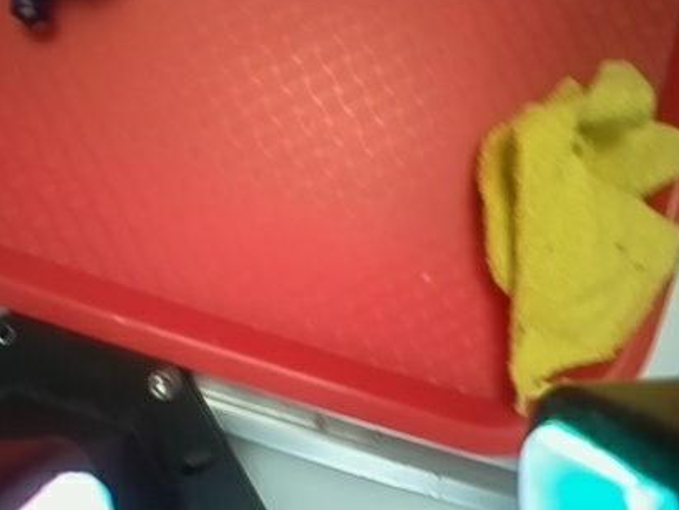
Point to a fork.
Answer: no fork visible
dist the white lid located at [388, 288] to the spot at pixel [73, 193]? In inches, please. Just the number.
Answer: white lid not visible
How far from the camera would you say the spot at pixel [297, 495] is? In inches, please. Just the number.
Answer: 8.8
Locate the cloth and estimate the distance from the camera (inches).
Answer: [576, 231], 8.2 inches
